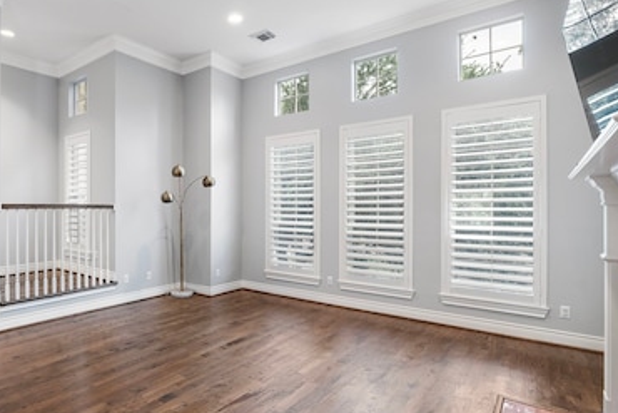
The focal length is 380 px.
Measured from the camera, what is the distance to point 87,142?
16.4ft

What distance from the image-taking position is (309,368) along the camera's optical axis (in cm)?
309

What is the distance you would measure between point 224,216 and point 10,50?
3882 millimetres

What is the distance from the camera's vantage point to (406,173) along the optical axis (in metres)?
4.73

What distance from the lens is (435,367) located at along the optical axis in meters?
3.32

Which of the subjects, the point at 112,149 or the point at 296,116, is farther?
the point at 296,116

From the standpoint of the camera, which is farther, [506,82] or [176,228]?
[176,228]

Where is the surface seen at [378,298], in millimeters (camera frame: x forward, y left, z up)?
(4902, -745, -1121)

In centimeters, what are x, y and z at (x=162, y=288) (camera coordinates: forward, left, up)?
(525, 217, -120)

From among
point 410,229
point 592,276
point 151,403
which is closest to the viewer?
point 151,403

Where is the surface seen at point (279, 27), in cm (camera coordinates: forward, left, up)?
(477, 43, 219)

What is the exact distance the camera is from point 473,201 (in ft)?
14.4

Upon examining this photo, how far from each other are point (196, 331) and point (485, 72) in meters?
4.00

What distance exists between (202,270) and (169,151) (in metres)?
1.83

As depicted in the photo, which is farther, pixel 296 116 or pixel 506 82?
pixel 296 116

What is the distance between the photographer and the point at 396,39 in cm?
486

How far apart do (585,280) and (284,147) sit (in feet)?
11.6

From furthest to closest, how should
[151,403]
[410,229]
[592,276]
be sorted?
[410,229]
[592,276]
[151,403]

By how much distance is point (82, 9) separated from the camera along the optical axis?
12.7ft

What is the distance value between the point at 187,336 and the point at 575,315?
355 cm

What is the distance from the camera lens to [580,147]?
4.00 meters

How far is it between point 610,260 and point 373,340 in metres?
1.95

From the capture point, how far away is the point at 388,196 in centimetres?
485
